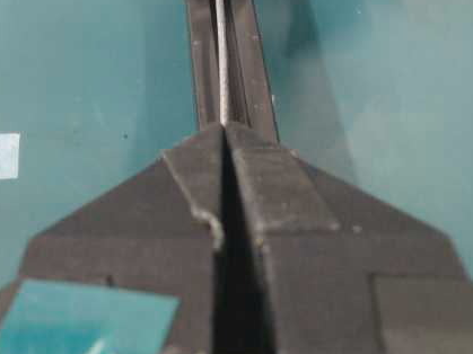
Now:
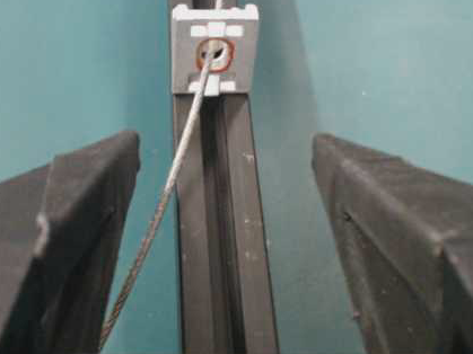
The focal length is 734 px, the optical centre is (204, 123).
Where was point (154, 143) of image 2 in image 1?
[173, 59]
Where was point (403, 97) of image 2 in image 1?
[394, 13]
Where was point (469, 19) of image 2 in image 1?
out of view
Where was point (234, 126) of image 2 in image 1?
[240, 16]
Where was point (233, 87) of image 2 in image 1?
out of view
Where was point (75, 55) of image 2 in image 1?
out of view
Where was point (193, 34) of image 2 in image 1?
out of view
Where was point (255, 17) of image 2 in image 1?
out of view
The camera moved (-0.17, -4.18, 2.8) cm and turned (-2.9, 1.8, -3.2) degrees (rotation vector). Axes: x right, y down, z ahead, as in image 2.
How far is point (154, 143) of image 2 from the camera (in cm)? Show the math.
In image 1: (173, 59)
Lens distortion: small
With the camera's turn undone = (173, 59) rotated by (2.9, -1.8, 3.2) degrees = (154, 19)
Shift in y = 19 - 143 = -124 px
Pixels from centre = 19 - 123 = -104 px
Depth = (focal length × move down - pixels from centre × move ahead) / shift = (734 × (-4.18) - (-104) × 2.8) / (-124) = (-3068.12 - (-291.2)) / (-124) = -2776.92 / (-124) = 22.4 cm
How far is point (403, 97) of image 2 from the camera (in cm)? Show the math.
In image 1: (394, 13)
Lens distortion: small
With the camera's turn undone = (394, 13) rotated by (2.9, -1.8, 3.2) degrees = (378, -14)
Shift in y = -14 - 97 = -111 px
Pixels from centre = -14 - 123 = -137 px
Depth = (focal length × move down - pixels from centre × move ahead) / shift = (734 × (-4.18) - (-137) × 2.8) / (-111) = (-3068.12 - (-383.6)) / (-111) = -2684.52 / (-111) = 24.2 cm
